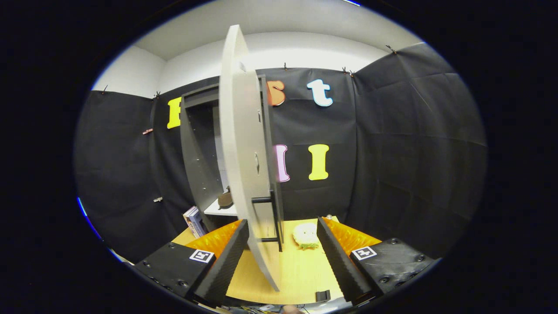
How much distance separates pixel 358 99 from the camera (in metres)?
0.888

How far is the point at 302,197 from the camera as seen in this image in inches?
43.35

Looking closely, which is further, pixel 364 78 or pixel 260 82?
pixel 364 78

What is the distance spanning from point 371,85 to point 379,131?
39.0cm

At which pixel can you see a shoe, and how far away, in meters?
[225,199], 0.611 meters

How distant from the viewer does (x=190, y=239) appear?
26.03 inches

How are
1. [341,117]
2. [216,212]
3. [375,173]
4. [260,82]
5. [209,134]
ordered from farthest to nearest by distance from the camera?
[341,117]
[375,173]
[209,134]
[216,212]
[260,82]

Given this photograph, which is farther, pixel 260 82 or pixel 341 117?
pixel 341 117

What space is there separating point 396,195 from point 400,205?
79 millimetres

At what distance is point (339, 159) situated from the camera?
1.041 meters

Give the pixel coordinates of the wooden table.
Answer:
[301, 274]

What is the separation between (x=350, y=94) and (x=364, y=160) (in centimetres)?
61.1

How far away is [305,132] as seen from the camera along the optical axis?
99.0 centimetres

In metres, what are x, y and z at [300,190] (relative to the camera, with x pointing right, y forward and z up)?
(0.135, 1.087, -0.246)

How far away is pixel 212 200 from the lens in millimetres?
677

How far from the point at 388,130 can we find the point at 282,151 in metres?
0.746

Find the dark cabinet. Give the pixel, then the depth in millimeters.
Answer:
(198, 152), 602 millimeters

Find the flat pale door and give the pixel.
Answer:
(244, 148)

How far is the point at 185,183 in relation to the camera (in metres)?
0.939

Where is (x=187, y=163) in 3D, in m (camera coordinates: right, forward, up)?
(-0.401, 0.505, -0.003)

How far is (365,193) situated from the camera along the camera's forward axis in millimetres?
952
